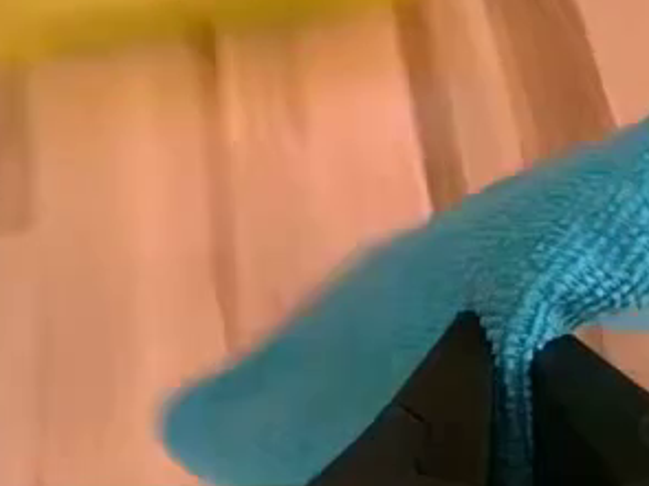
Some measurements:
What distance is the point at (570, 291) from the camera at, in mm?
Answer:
100 millimeters
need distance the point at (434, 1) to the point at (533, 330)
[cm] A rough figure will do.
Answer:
28 centimeters
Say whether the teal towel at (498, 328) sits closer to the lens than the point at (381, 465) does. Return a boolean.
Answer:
False
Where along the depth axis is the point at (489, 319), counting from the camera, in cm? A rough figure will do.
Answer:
10 centimeters
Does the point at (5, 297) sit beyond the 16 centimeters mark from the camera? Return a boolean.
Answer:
True
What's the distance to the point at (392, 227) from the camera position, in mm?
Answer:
312 millimeters
